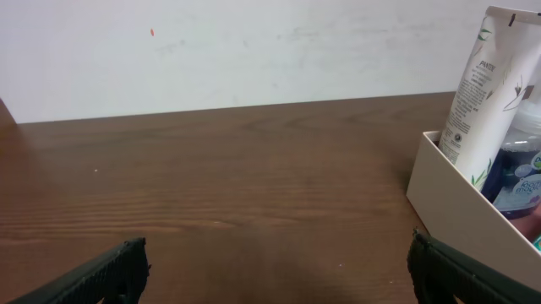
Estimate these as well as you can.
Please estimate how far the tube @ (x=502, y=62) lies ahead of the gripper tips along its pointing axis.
149 mm.

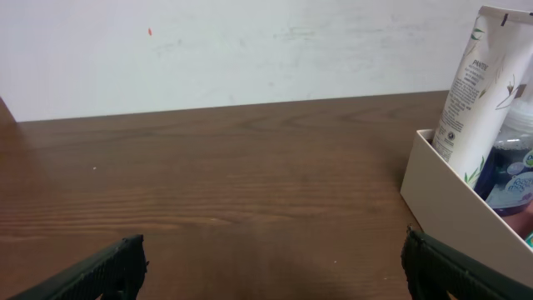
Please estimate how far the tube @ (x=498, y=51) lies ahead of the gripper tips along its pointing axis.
151 mm.

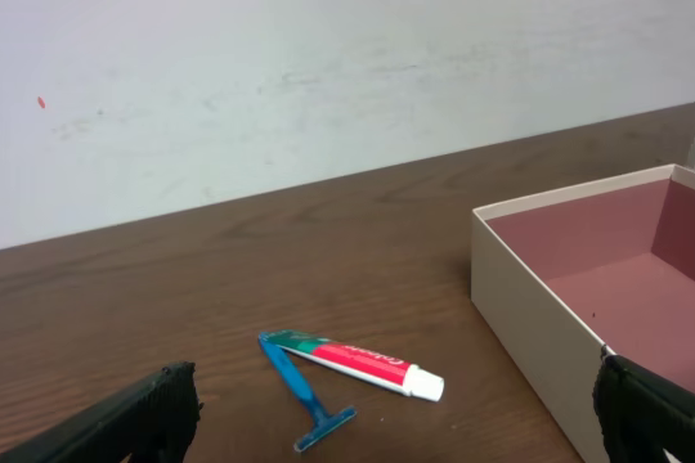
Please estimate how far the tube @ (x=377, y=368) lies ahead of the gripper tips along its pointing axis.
149 mm.

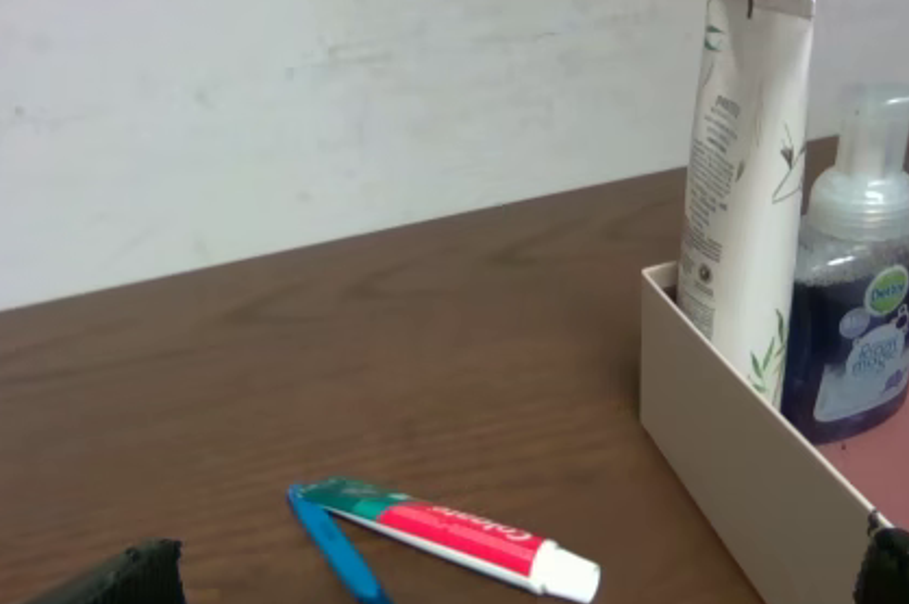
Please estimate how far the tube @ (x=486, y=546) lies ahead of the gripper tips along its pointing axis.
150 mm.

